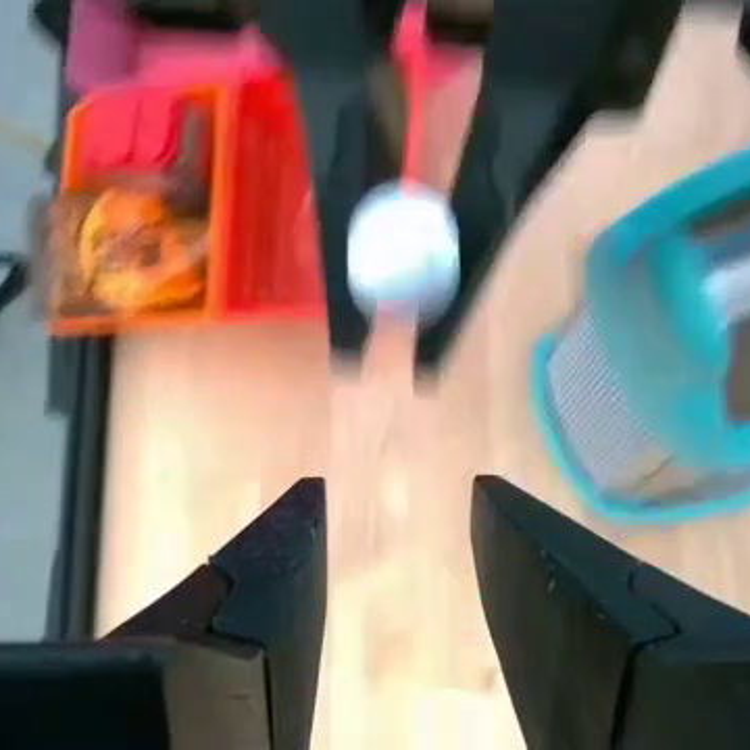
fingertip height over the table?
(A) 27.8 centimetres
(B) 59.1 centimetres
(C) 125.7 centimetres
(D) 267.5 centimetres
(A) 27.8 centimetres
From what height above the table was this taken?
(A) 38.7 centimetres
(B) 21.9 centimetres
(A) 38.7 centimetres
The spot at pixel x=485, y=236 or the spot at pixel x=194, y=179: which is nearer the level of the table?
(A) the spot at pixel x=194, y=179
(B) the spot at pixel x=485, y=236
(A) the spot at pixel x=194, y=179
